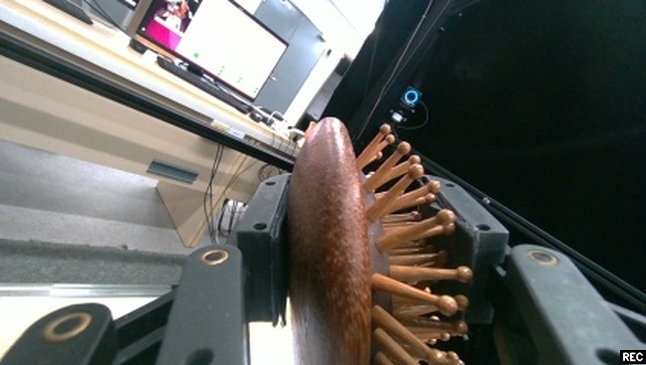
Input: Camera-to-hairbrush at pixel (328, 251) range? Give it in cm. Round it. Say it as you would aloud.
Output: seven centimetres
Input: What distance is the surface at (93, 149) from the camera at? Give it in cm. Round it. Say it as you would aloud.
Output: one hundred twenty-one centimetres
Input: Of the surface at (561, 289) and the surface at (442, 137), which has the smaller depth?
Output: the surface at (561, 289)
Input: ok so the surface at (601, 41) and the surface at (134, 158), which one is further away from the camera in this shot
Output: the surface at (134, 158)
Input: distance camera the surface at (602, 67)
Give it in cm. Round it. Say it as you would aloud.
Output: one hundred one centimetres
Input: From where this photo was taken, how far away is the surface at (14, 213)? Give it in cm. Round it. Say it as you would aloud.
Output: one hundred twenty-three centimetres
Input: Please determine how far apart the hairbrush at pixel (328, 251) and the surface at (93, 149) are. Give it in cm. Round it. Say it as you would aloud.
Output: one hundred forty-three centimetres
